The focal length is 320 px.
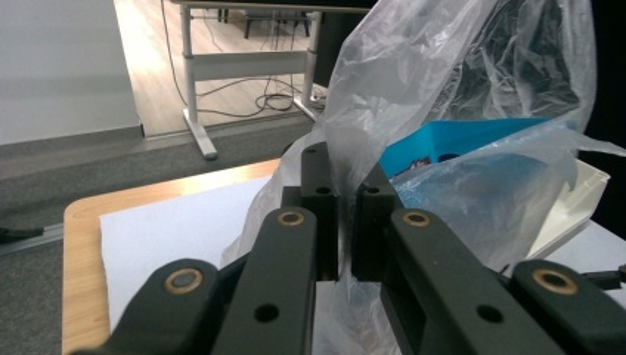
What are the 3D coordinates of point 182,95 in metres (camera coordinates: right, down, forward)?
(-0.845, -0.532, 2.084)

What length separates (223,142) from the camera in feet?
5.717

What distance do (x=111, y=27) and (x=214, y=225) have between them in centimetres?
134.8

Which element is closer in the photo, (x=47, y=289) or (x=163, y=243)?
(x=163, y=243)

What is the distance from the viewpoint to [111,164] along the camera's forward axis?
1451 mm

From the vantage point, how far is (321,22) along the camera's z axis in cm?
182.2

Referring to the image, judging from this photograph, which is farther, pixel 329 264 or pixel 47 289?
pixel 47 289

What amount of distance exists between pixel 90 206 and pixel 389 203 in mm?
489

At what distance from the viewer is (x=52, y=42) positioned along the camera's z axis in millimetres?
1255

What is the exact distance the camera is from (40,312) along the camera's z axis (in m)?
0.904

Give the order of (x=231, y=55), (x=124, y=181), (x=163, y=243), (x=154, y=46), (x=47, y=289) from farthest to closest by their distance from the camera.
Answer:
(x=154, y=46) → (x=231, y=55) → (x=124, y=181) → (x=47, y=289) → (x=163, y=243)

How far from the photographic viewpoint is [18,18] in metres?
1.171

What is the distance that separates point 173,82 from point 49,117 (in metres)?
0.945

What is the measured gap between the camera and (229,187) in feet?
1.599

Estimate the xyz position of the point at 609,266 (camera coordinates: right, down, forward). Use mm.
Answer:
(441, 133, 471)

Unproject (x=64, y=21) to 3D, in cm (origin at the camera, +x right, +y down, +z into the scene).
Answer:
(-96.7, -60.7, 124.0)

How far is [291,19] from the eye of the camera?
144.28 inches

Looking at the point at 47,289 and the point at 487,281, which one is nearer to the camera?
the point at 487,281

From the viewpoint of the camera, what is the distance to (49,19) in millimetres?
1217

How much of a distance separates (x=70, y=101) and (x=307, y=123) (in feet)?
4.064

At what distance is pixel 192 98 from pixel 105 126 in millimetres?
441

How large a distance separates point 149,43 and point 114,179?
1847 millimetres

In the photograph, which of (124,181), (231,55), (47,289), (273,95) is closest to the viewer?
(47,289)
